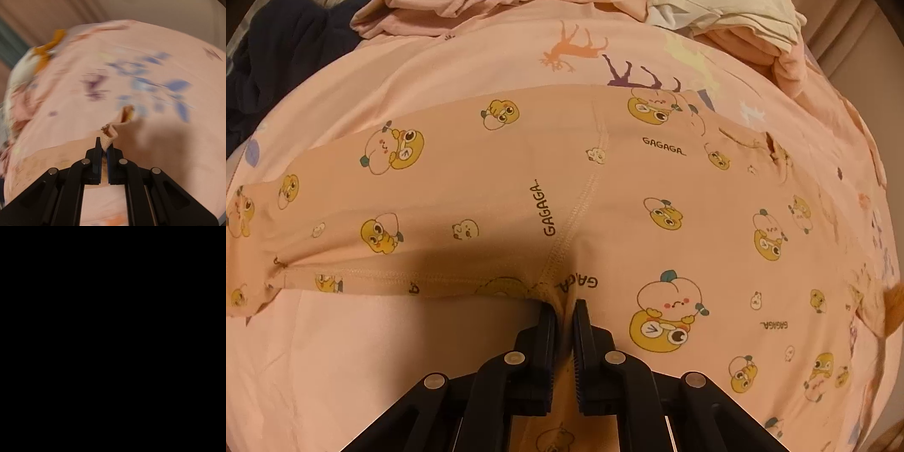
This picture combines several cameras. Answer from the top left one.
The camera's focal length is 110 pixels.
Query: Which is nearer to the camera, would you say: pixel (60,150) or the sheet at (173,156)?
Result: The sheet at (173,156)
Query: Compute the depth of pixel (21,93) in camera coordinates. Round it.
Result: Approximately 38cm
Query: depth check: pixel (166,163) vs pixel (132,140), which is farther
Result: Pixel (132,140)
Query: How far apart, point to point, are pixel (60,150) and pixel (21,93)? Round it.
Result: Approximately 39cm
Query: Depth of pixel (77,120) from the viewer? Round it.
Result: Approximately 27cm
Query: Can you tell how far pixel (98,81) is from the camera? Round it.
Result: Approximately 31cm
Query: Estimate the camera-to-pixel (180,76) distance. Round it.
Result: Approximately 20cm
